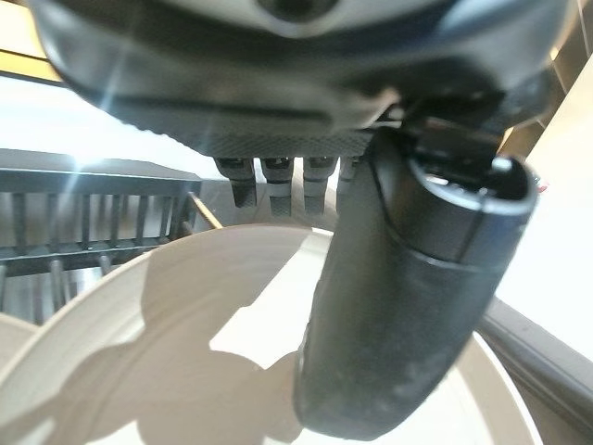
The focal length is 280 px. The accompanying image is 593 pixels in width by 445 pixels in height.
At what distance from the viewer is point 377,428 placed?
0.072 meters

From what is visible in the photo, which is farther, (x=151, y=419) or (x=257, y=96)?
(x=151, y=419)

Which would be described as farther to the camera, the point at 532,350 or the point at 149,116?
the point at 532,350

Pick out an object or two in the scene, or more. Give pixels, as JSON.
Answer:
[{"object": "plate", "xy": [184, 334]}]

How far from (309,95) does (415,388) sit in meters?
0.064

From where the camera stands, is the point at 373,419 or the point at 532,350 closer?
the point at 373,419

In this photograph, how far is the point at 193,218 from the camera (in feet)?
1.095

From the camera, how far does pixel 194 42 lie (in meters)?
0.046

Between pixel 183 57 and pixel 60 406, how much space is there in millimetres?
92

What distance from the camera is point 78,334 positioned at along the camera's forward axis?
82 millimetres

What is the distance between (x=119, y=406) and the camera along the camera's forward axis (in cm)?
8.2

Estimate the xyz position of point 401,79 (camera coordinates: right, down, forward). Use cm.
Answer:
(1.7, -2.8, 5.1)

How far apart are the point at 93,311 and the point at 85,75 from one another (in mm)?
65

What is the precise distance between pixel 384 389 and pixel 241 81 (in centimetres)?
6.8

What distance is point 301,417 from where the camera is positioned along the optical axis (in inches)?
3.22

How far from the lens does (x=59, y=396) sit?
0.076 m

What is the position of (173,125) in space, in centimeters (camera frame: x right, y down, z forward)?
(-2.9, -2.4, 6.2)

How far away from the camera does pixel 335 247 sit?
2.38 inches
